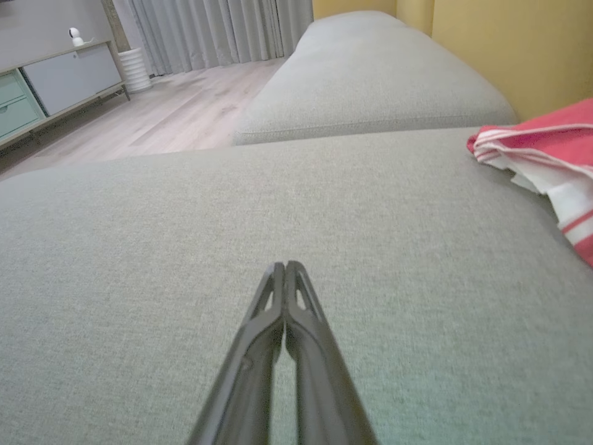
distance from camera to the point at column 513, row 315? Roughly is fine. 17 centimeters
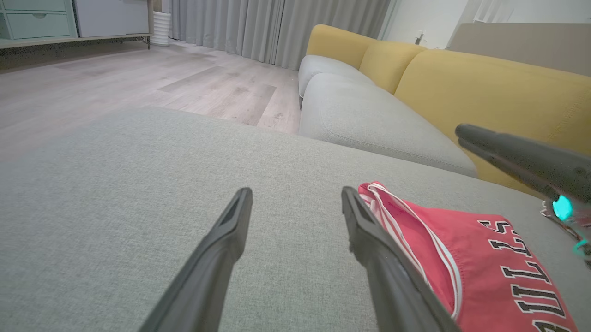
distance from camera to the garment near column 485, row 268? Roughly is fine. 22 centimeters
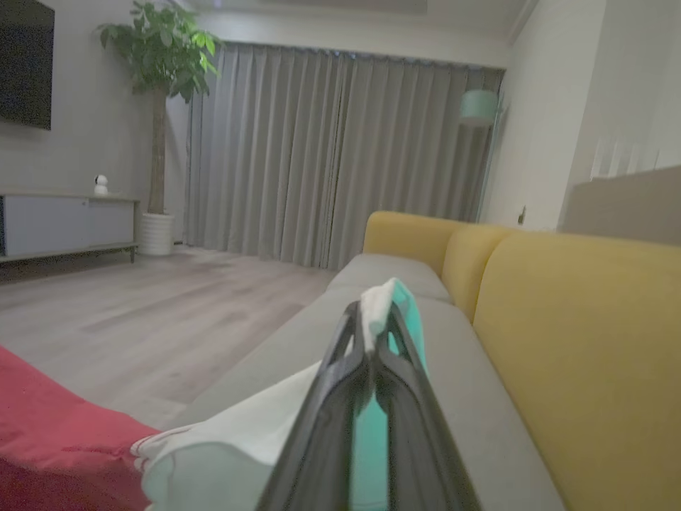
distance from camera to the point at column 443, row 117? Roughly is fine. 328 centimeters
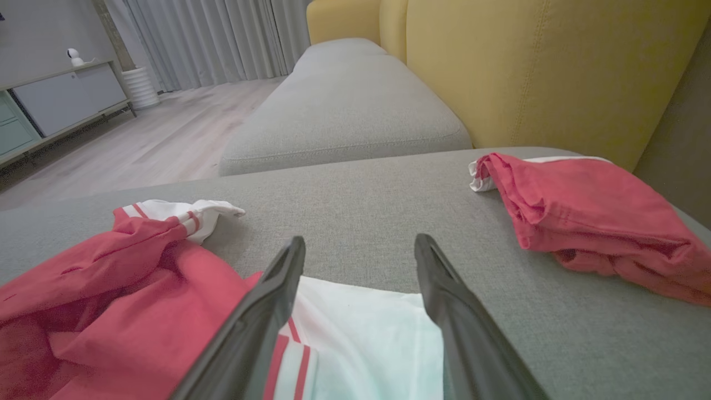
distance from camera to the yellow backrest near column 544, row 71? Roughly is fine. 44 centimeters
